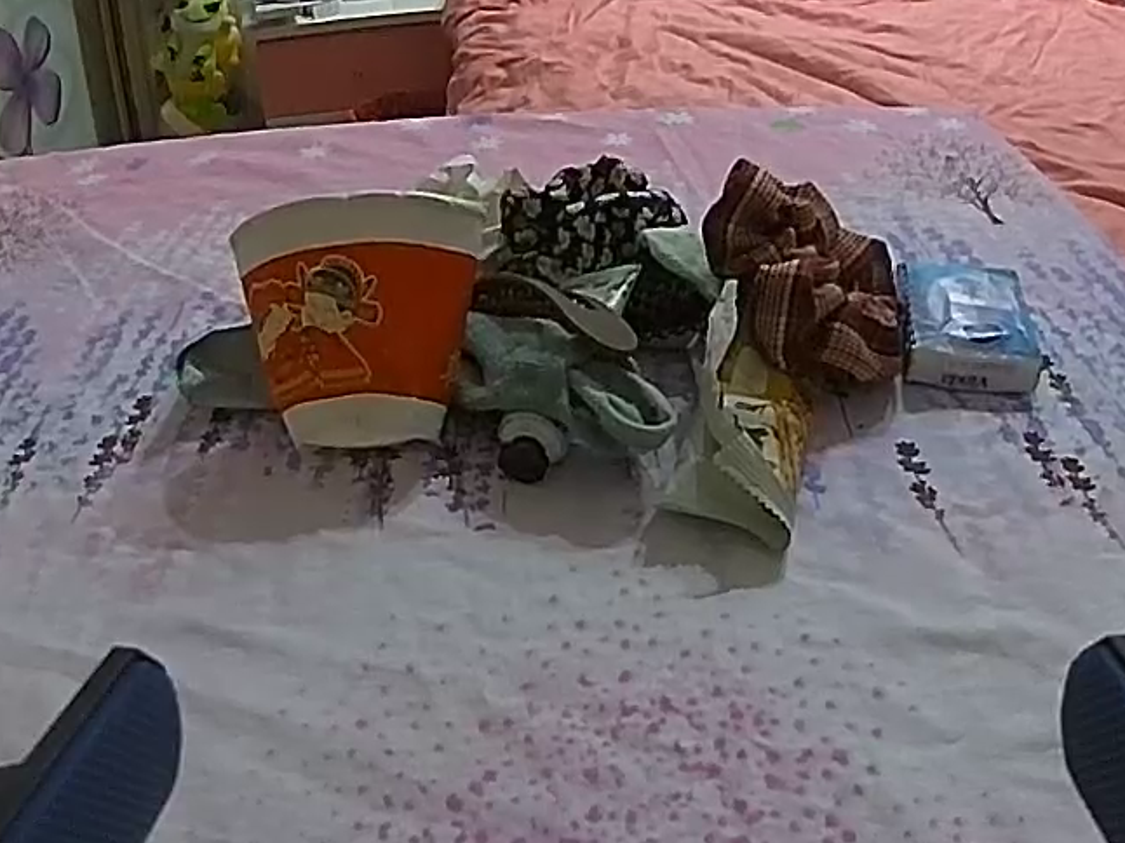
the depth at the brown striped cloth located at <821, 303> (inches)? Around 14.9in.
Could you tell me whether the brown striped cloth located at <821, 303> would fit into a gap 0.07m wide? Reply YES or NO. NO.
